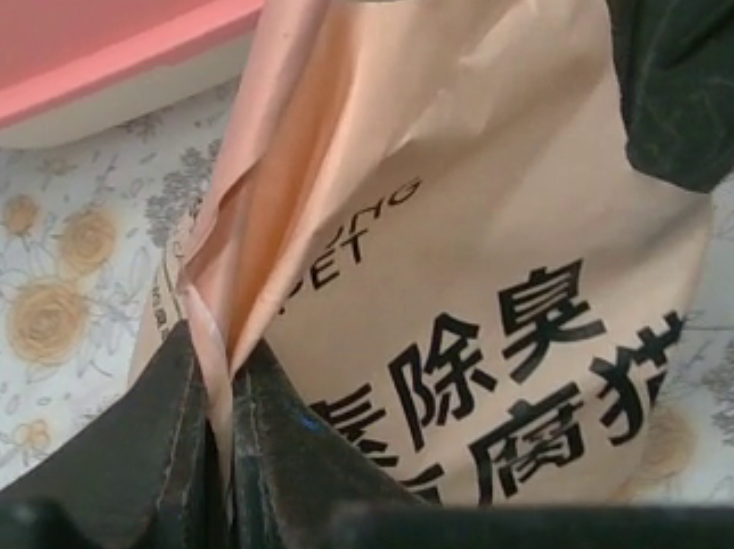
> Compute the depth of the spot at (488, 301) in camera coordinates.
0.170 m
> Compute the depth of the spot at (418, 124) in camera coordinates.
0.136 m
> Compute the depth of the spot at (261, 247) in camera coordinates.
0.122 m
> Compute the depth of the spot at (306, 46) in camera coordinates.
0.116 m
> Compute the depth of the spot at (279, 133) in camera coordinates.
0.119 m
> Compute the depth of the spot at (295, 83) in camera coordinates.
0.116 m
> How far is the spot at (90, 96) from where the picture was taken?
0.352 m
